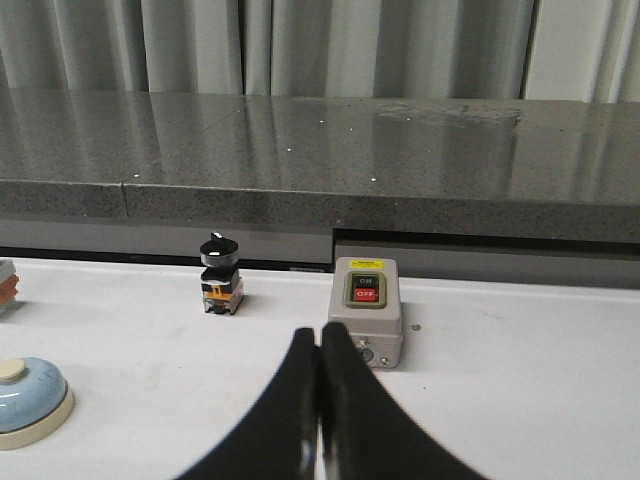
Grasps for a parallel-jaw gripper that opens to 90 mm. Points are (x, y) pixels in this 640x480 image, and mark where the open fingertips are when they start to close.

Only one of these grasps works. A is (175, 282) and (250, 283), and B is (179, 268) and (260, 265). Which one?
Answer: B

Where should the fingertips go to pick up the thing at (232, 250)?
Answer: [[190, 266], [249, 266]]

